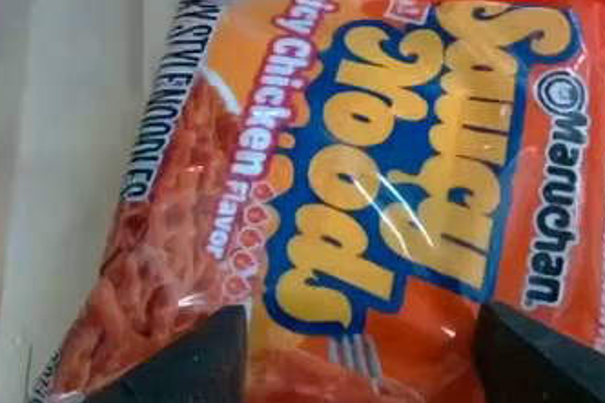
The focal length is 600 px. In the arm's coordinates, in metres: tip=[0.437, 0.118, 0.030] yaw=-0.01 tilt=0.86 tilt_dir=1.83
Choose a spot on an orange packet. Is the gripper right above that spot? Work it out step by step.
Orange packet: at (361, 258)
Spot straight below the gripper: (379, 339)
Gap right in the image ≈ -0.002 m
Gap up in the image ≈ 0.015 m
Image right, in the arm's axes = (cos(yaw), sin(yaw)) = (cos(-0.01), sin(-0.01)) = (1.000, -0.010)
Image up, in the arm's axes = (-sin(yaw), cos(yaw)) = (0.010, 1.000)
Move = gap right · image right + gap up · image up = -0.002 · (1.000, -0.010) + 0.015 · (0.010, 1.000) = (-0.002, 0.015) m
Target = tip + move = (0.437, 0.118) + (-0.002, 0.015) = (0.435, 0.133) m
Length of the move = √((-0.002)² + 0.015²) = 0.015 m
Lined up (within 0.02 m)? 0.015 < 0.02, so yes
